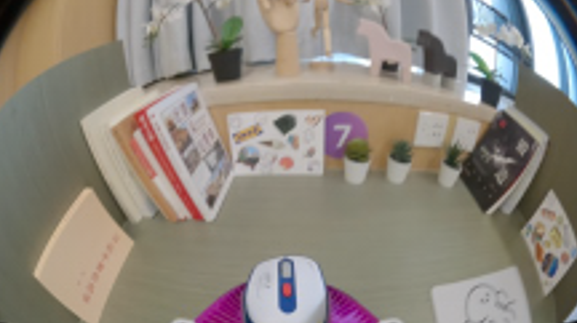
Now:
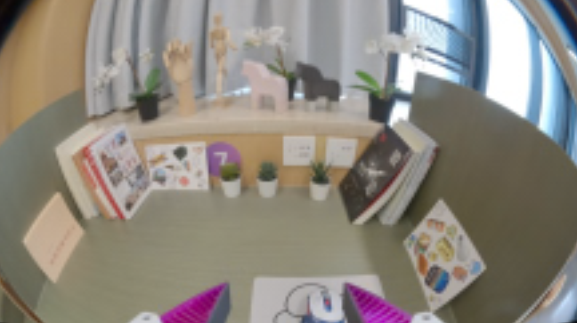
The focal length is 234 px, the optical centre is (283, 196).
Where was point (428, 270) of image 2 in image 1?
[543, 258]
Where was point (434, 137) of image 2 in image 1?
[544, 129]
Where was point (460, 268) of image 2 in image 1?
[565, 253]
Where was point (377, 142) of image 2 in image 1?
[497, 128]
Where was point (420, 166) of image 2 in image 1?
[539, 157]
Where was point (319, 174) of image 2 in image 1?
[451, 158]
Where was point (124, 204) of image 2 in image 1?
[204, 197]
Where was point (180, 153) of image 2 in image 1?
[285, 124]
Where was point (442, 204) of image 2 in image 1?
[552, 194]
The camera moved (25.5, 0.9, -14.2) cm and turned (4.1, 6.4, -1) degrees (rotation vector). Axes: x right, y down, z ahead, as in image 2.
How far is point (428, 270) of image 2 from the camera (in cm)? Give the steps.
Same point in image 1: (543, 258)
Lens distortion: too large to triangulate
Depth by eye ≈ 41.3 cm
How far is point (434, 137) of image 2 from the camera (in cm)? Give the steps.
Same point in image 1: (544, 129)
Lens distortion: too large to triangulate
Depth by eye ≈ 45.7 cm
